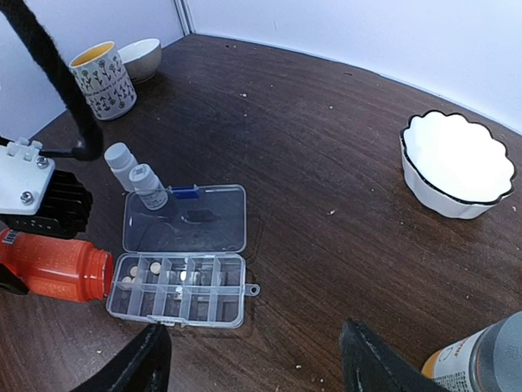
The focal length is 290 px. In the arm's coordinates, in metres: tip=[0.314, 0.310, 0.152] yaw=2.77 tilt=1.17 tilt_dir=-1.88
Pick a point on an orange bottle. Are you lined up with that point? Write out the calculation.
Orange bottle: at (70, 270)
Where the gripper would land if lowered straight down: (281, 375)
Error right in the picture: about -0.149 m
Error up in the picture: about 0.058 m
Picture right, in the arm's axes = (cos(yaw), sin(yaw)) = (cos(2.77), sin(2.77)) = (-0.932, 0.363)
Picture up, in the arm's axes = (-sin(yaw), cos(yaw)) = (-0.363, -0.932)
Move = error right * picture right + error up * picture up = -0.149 * (-0.932, 0.363) + 0.058 * (-0.363, -0.932) = (0.118, -0.108) m
New position = tip + move = (0.314, 0.310) + (0.118, -0.108) = (0.432, 0.202) m
Length of the move = sqrt(0.118^2 + (-0.108)^2) = 0.160 m
Lined up (within 0.02 m)? 0.160 >= 0.02, so no
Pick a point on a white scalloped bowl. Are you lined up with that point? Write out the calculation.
White scalloped bowl: at (459, 172)
Where the gripper would land if lowered straight down: (281, 375)
Error right in the picture: about 0.226 m
Error up in the picture: about 0.177 m
Picture right, in the arm's axes = (cos(yaw), sin(yaw)) = (cos(2.77), sin(2.77)) = (-0.932, 0.363)
Picture up, in the arm's axes = (-sin(yaw), cos(yaw)) = (-0.363, -0.932)
Move = error right * picture right + error up * picture up = 0.226 * (-0.932, 0.363) + 0.177 * (-0.363, -0.932) = (-0.275, -0.083) m
New position = tip + move = (0.314, 0.310) + (-0.275, -0.083) = (0.039, 0.227) m
Length of the move = sqrt((-0.275)^2 + (-0.083)^2) = 0.287 m
Lined up (within 0.02 m)? 0.287 >= 0.02, so no
